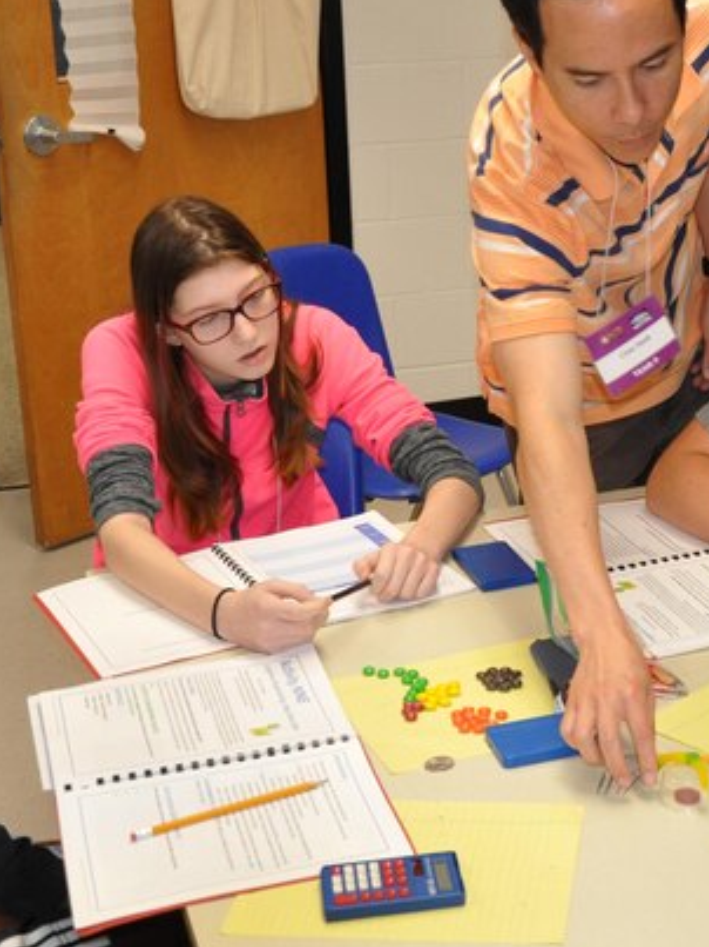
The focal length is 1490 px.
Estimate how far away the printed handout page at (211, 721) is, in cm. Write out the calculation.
Edge pixels: (33, 746), (333, 689)
True size ≈ 33.6 cm
Size in pixels = √((333 − 33)² + (746 − 689)²) = 305 px
Distance from the camera = focal length × true size / size in pixels = 1490 × 33.6 / 305 = 164.1 cm
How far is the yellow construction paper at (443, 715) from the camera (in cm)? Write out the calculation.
Edge pixels: (351, 723), (550, 691)
True size ≈ 22.5 cm
Size in pixels = √((550 − 351)² + (723 − 691)²) = 202 px
Distance from the camera = focal length × true size / size in pixels = 1490 × 22.5 / 202 = 166.0 cm
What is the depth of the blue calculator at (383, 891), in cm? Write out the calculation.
Edge pixels: (320, 896), (463, 878)
True size ≈ 12.9 cm
Size in pixels = √((463 − 320)² + (896 − 878)²) = 144 px
Distance from the camera = focal length × true size / size in pixels = 1490 × 12.9 / 144 = 133.5 cm
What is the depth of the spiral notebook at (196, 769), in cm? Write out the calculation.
Edge pixels: (56, 821), (364, 747)
True size ≈ 32.3 cm
Size in pixels = √((364 − 56)² + (821 − 747)²) = 317 px
Distance from the camera = focal length × true size / size in pixels = 1490 × 32.3 / 317 = 151.8 cm
